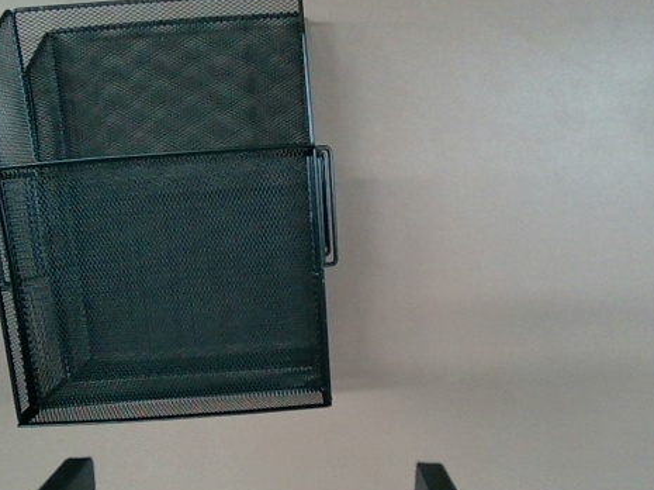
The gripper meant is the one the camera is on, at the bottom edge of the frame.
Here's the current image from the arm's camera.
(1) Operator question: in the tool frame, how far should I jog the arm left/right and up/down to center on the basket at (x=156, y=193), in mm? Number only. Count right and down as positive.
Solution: (-122, -98)
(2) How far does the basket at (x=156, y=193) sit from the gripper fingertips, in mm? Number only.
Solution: 414
